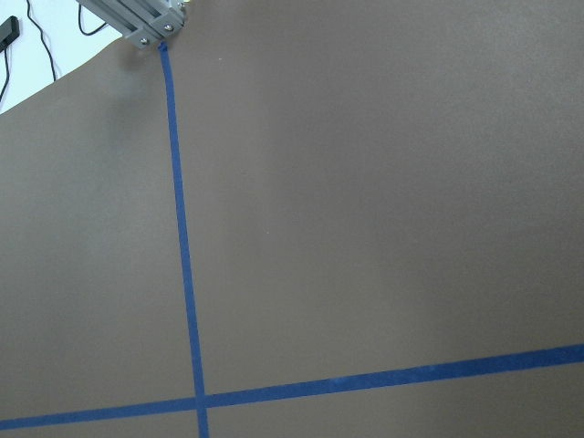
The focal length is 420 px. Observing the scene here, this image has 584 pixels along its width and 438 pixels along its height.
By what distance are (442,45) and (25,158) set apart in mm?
507

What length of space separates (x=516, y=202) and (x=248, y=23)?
11.58 inches

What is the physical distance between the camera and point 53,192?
0.497 m

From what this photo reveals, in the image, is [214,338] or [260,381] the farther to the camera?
[214,338]

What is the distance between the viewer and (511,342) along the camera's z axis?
266 mm

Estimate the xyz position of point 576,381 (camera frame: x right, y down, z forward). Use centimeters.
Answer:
(16.8, 9.7, 24.7)

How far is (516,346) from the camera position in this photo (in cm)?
26.4

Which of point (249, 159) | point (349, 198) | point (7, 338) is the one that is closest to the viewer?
point (349, 198)

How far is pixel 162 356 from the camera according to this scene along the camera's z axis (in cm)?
38.3

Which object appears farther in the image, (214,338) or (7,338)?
(7,338)

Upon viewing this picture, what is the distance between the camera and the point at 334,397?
0.308 metres

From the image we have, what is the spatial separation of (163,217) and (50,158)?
0.208 meters

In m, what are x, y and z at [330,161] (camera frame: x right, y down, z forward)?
(0.032, -0.046, 0.345)

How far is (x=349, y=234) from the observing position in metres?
0.326

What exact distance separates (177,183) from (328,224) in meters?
0.166

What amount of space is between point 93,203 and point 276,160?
0.228m

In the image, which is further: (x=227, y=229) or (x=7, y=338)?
(x=7, y=338)

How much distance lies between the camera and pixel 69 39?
0.722m

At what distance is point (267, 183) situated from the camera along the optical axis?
36.8 cm

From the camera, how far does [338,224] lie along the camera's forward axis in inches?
13.06

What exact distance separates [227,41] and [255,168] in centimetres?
14.1

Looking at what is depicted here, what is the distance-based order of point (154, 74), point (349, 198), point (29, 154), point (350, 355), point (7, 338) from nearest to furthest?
point (350, 355) → point (349, 198) → point (154, 74) → point (7, 338) → point (29, 154)

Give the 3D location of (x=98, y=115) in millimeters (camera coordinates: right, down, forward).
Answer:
(-224, -118, 486)
